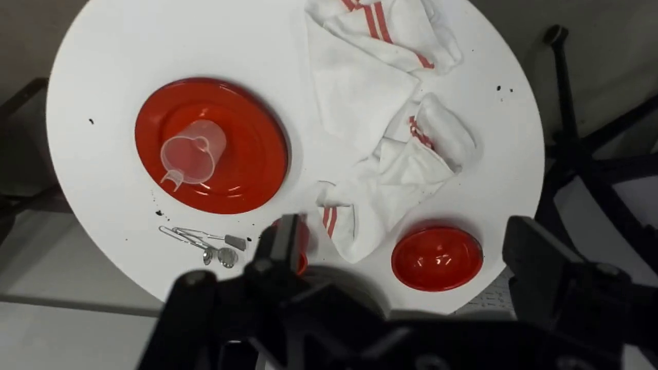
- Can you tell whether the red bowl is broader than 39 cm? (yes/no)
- no
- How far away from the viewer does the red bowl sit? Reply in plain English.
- Maybe 72.5 cm.
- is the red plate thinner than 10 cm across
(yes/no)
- no
